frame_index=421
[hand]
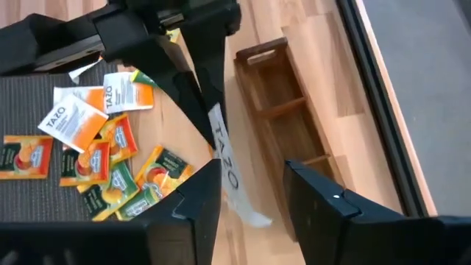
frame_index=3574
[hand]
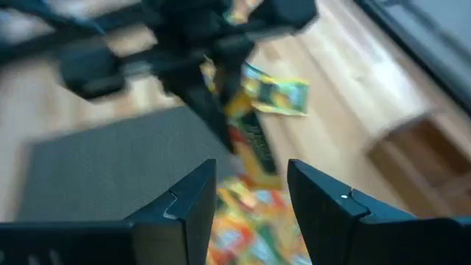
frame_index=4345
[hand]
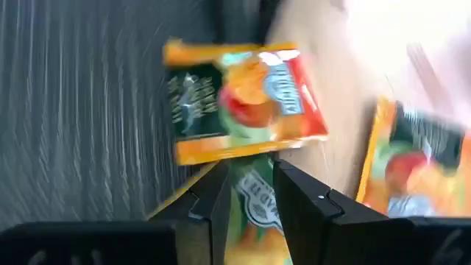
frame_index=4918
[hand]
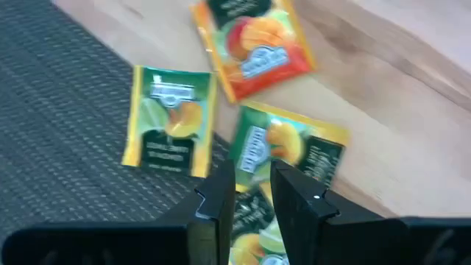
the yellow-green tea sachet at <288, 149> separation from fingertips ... 2.5 inches
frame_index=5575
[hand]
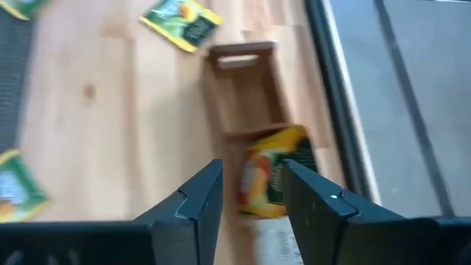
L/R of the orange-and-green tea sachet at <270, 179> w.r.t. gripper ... Right
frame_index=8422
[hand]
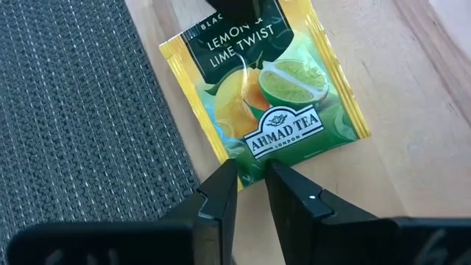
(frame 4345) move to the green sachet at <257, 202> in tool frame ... Right by 0.0 inches, down by 0.6 inches, back by 0.1 inches
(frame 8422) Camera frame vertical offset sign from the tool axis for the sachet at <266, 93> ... Up
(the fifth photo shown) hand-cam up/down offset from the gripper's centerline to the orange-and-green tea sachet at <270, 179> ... Down by 2.3 inches
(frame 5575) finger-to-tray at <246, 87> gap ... 7.4 inches
